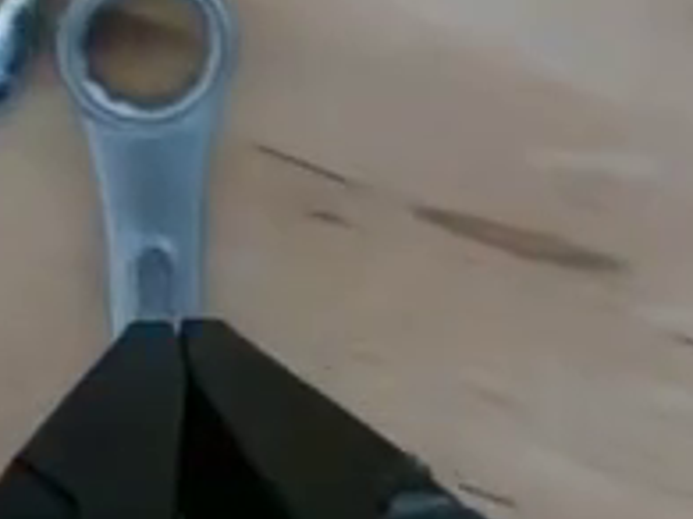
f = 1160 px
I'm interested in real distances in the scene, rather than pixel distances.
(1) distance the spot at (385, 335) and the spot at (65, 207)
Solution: 4.1 centimeters
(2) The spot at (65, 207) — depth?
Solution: 13.1 centimeters
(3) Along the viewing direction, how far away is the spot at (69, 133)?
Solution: 12.8 centimeters
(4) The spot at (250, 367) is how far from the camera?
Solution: 9.3 centimeters
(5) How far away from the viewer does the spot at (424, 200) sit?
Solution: 13.9 centimeters
